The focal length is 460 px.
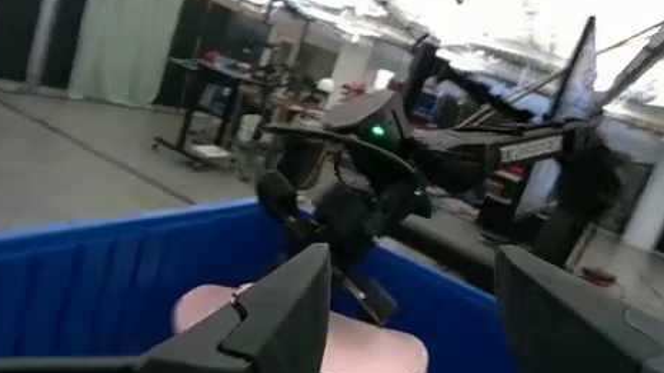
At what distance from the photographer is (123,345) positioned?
457 millimetres

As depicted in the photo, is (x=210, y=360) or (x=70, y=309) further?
(x=70, y=309)

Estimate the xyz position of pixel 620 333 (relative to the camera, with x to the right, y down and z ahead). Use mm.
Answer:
(40, 21, 61)

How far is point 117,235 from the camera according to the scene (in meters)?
0.404

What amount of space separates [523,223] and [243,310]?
113.3 centimetres

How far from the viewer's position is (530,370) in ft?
0.278

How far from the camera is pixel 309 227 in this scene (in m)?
0.443

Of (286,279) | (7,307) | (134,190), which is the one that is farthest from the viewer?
(134,190)

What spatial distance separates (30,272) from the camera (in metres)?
0.345

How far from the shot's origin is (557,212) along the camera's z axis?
0.609 meters

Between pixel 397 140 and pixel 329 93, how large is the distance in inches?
175.39

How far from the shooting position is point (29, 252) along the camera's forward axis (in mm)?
340

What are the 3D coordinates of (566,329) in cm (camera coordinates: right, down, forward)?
(3.8, 2.3, 7.1)

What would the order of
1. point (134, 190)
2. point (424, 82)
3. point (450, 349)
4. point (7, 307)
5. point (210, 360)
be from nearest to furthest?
point (210, 360) → point (7, 307) → point (450, 349) → point (424, 82) → point (134, 190)

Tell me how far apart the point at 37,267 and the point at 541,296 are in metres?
0.368

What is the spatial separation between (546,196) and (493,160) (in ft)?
1.975

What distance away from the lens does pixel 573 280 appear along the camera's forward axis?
80 mm

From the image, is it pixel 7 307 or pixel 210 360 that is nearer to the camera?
pixel 210 360

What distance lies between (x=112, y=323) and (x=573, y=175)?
0.560 metres

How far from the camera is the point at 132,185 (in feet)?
10.323

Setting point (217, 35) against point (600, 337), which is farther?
point (217, 35)

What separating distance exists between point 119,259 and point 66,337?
0.071 m

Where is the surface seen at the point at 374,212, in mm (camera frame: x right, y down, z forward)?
(38, 22, 398)
